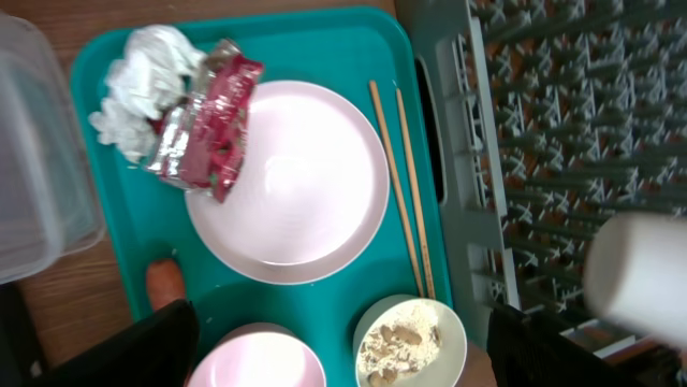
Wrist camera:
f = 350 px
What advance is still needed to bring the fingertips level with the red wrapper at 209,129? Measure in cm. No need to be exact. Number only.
19
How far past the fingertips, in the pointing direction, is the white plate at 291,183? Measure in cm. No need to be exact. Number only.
24
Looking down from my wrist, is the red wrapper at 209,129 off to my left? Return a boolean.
true
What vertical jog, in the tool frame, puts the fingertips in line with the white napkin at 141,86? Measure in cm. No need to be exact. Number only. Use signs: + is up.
3
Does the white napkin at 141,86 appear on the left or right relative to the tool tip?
left
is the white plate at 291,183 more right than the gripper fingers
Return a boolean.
false
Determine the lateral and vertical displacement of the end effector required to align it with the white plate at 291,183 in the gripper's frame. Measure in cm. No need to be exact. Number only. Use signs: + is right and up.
(-5, -7)
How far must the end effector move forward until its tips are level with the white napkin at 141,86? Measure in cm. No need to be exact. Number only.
19
